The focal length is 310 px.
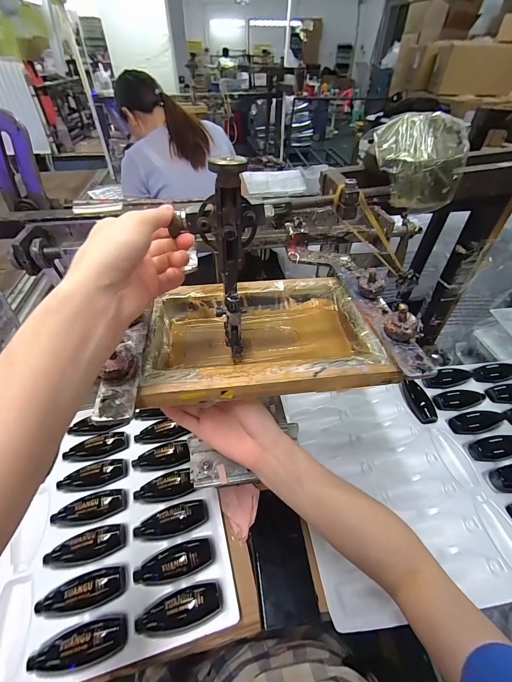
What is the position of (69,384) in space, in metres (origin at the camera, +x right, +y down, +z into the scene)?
(-0.112, 0.026, 0.183)

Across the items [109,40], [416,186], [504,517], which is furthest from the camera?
[109,40]

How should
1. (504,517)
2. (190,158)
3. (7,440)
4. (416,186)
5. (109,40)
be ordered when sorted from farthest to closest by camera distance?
1. (109,40)
2. (190,158)
3. (504,517)
4. (416,186)
5. (7,440)

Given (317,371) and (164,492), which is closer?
(317,371)

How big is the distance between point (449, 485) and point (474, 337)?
43.8 cm

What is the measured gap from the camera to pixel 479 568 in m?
0.42

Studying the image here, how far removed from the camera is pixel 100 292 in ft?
0.62

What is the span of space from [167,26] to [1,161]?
6.030 ft

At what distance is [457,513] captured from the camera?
1.519 ft

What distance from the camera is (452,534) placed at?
1.453 ft

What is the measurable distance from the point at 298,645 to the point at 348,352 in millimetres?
407

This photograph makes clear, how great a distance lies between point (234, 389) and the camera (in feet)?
0.89

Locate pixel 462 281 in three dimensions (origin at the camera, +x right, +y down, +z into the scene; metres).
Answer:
(0.419, -0.121, 0.621)

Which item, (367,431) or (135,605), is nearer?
(135,605)

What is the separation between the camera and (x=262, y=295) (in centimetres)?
37.5

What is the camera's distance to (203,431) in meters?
0.33

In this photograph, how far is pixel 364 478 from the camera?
49.9 cm

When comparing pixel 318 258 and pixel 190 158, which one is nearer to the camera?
pixel 318 258

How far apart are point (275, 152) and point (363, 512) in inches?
86.31

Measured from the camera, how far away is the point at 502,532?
0.45 meters

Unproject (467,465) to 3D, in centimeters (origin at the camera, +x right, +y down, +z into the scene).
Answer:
(35.7, 21.1, 51.8)

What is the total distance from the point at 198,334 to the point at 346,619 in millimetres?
384
